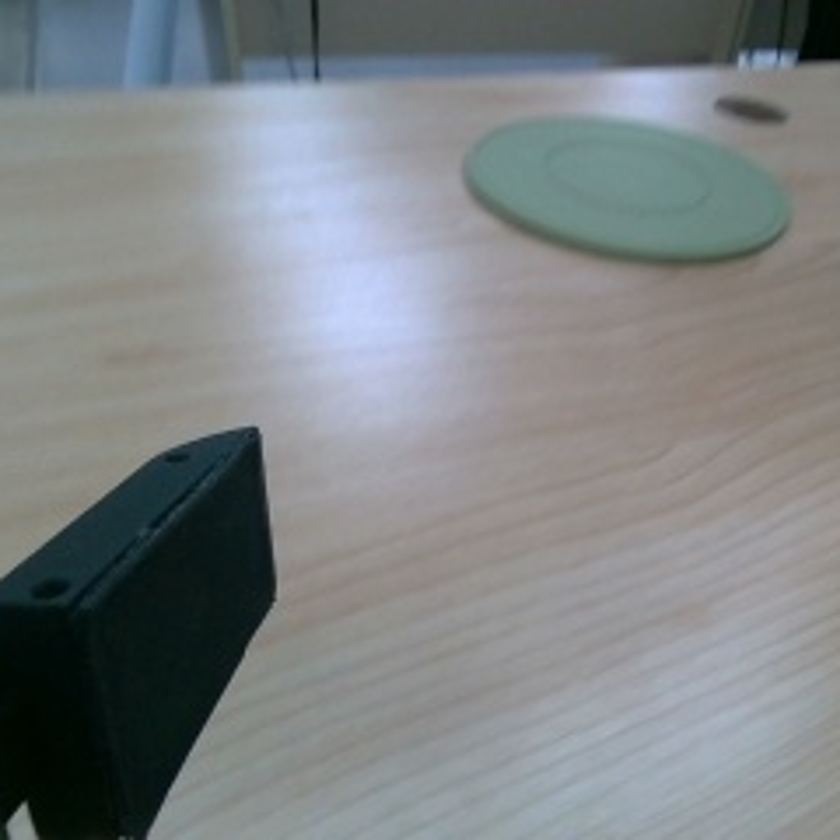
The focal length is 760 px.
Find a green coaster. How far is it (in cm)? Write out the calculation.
Position in the image: (624, 187)
Opposite edges: (466, 162), (787, 215)
Apparent size = √((787 − 466)² + (215 − 162)²) = 325 px
Physical size ≈ 15.6 cm
Distance = focal length × physical size ÷ apparent size = 760 × 15.6 ÷ 325 = 36.5 cm
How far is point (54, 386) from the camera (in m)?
0.223
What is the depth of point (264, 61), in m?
1.393
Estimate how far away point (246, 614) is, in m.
0.090
